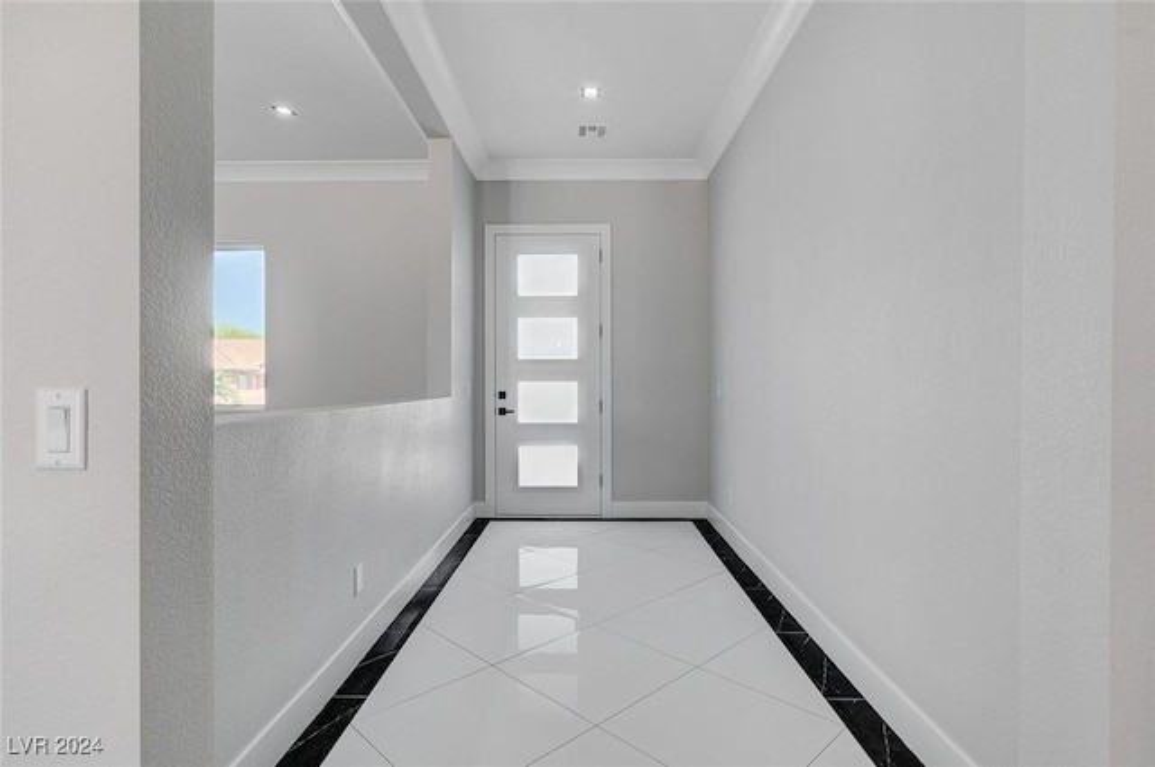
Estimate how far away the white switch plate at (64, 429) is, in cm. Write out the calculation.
Edge pixels: (61, 387), (61, 469)
True size: about 11.4 cm
Size in the image = 469 - 387 = 82 px
Focal length: about 580 px
Distance from the camera = focal length * true size / size in the image = 580 * 11.4 / 82 = 80.6 cm
